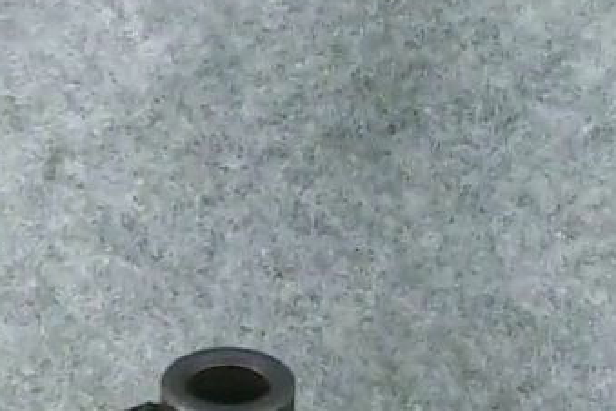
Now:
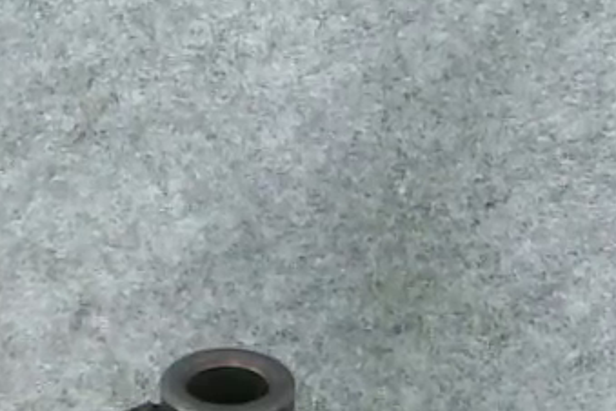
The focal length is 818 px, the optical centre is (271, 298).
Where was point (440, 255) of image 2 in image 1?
[433, 44]
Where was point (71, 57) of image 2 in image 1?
out of view
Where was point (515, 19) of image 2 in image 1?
out of view
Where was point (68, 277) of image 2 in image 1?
[34, 127]
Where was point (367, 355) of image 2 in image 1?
[365, 166]
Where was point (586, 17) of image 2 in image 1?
out of view
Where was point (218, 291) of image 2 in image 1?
[197, 120]
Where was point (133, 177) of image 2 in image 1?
[85, 4]
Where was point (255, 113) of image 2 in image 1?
out of view
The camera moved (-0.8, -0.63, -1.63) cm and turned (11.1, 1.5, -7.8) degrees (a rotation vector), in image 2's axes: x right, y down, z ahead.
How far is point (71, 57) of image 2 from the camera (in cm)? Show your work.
Same point in image 1: out of view, so can't triangulate
Depth ~ 31.6 cm
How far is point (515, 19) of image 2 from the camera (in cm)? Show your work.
Same point in image 1: out of view, so can't triangulate
Depth ~ 30.9 cm
